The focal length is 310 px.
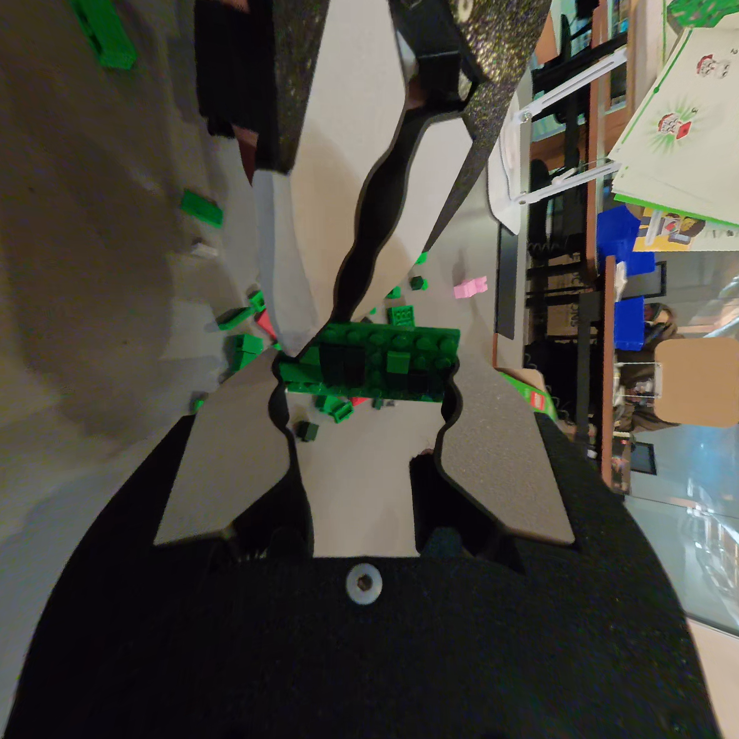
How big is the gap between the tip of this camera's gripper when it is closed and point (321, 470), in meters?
0.094

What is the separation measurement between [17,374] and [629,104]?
23.16 inches

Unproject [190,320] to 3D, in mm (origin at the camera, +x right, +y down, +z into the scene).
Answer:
(-77, -21, 134)

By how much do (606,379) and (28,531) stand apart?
1713mm

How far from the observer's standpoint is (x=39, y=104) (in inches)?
3.85

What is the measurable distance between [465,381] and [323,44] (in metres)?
0.091

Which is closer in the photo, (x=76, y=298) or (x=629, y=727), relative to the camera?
(x=629, y=727)

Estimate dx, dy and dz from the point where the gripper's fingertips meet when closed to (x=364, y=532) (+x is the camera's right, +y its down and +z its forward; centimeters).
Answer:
(-0.3, 13.1, 8.7)

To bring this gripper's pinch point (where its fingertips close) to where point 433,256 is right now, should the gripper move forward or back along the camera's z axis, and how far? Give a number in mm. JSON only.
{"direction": "forward", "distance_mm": 162}

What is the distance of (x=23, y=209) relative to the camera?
9.6 cm

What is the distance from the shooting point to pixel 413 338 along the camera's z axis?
10.9cm

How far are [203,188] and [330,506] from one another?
0.188m

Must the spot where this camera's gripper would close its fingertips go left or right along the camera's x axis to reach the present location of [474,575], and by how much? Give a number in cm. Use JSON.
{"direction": "right", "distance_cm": 1.8}

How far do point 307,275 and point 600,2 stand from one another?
7.955 feet

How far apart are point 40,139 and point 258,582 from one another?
146 millimetres

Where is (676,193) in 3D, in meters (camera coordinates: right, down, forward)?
(0.323, -0.185, 0.325)

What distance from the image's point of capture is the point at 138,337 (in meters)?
0.120

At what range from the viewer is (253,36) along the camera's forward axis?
0.063 meters

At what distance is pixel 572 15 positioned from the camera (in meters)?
2.326

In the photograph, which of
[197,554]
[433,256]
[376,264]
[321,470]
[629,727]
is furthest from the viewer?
[433,256]

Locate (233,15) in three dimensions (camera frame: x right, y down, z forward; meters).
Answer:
(-0.031, -0.080, 0.070)

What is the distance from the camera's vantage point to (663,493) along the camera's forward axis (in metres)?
2.881

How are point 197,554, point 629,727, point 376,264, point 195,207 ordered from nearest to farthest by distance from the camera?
point 629,727
point 197,554
point 376,264
point 195,207

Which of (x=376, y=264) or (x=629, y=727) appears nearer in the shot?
(x=629, y=727)

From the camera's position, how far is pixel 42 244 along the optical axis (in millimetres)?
99

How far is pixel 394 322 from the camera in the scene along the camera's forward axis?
248mm
